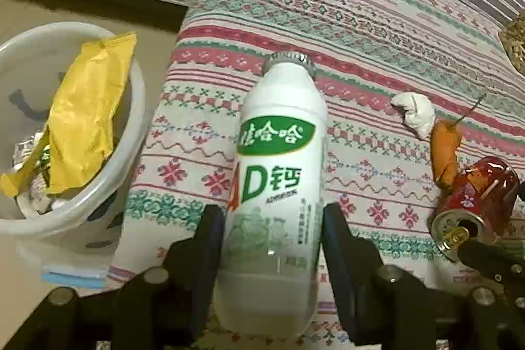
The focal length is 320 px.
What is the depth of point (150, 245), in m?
0.165
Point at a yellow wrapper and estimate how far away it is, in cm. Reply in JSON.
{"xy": [88, 98], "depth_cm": 20.6}
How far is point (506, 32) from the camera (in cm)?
41.2
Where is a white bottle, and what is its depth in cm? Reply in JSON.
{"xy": [265, 288], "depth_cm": 9.6}
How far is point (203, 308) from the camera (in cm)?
7.3
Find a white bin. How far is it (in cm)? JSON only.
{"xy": [2, 103], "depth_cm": 23.1}
